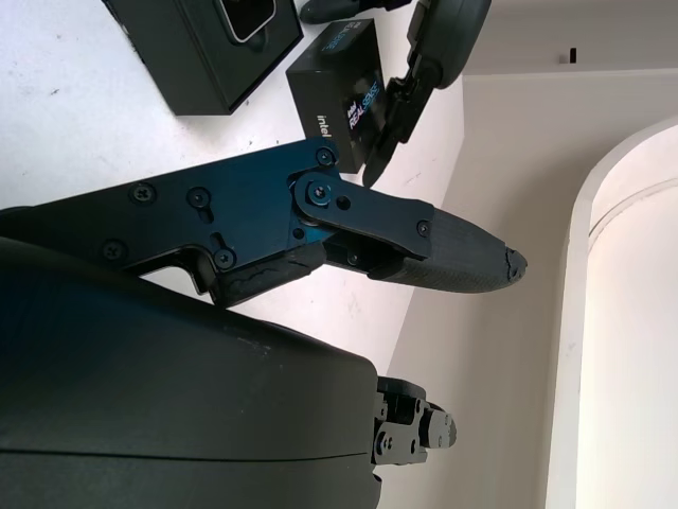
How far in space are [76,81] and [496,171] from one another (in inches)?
38.77

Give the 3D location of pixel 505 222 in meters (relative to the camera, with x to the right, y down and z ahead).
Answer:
(0.356, -0.075, 0.938)

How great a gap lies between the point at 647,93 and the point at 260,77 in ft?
3.921

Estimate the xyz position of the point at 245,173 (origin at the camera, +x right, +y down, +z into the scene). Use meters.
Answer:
(-0.020, -0.016, 0.083)

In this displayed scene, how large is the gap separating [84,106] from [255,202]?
15.2 cm

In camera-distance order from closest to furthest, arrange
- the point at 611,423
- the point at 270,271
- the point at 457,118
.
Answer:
the point at 270,271 → the point at 611,423 → the point at 457,118

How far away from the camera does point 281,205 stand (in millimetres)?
86

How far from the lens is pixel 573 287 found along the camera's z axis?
714 millimetres

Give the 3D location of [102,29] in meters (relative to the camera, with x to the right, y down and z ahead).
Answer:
(-0.110, -0.101, 0.184)

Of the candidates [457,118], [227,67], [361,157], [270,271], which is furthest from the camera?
[457,118]

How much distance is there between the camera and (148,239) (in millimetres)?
72

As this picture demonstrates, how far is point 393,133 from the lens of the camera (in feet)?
1.303

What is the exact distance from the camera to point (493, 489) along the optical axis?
67.0 centimetres

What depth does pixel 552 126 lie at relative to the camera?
106.6cm

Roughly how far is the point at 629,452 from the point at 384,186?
587 mm

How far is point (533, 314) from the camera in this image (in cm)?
80.9

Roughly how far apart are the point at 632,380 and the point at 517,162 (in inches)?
21.57

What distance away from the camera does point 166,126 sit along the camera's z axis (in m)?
0.224

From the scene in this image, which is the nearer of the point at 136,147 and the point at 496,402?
the point at 136,147

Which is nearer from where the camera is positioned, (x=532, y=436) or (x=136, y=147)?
(x=136, y=147)

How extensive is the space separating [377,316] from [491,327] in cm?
31.5

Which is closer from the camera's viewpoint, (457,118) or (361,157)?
(361,157)

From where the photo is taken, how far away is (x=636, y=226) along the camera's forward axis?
0.880m
